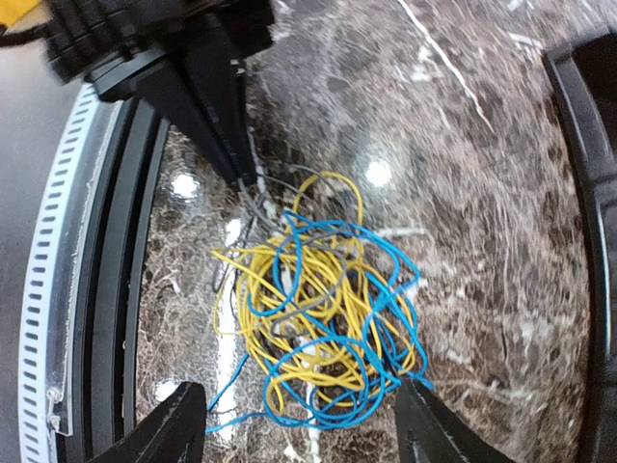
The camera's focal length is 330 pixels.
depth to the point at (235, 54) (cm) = 14
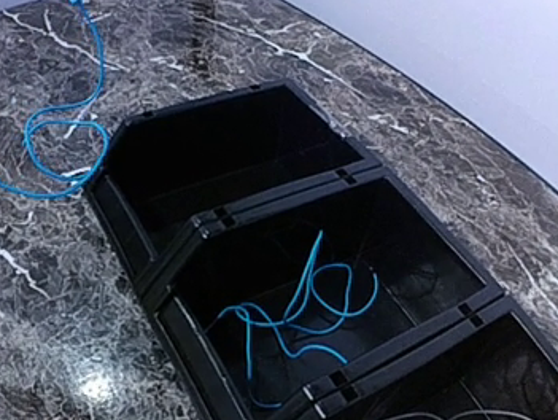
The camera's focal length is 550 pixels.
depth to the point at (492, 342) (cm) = 30
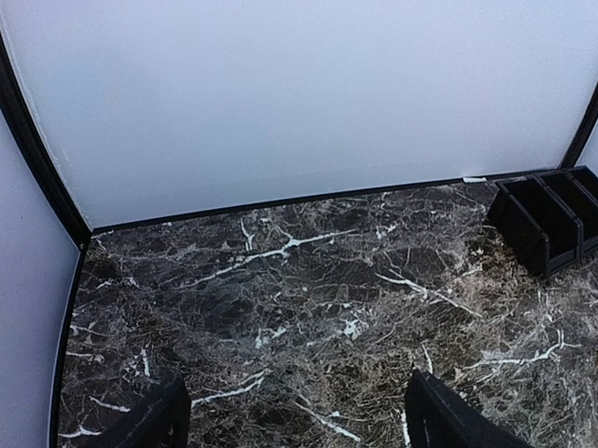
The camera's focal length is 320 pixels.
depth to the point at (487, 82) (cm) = 47
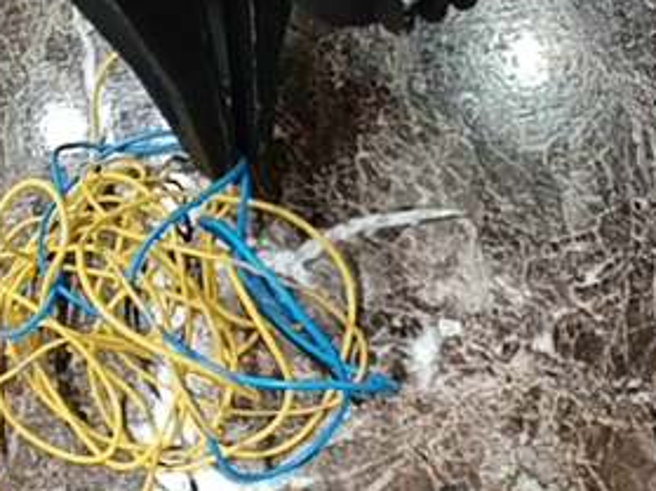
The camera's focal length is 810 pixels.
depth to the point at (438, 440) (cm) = 20
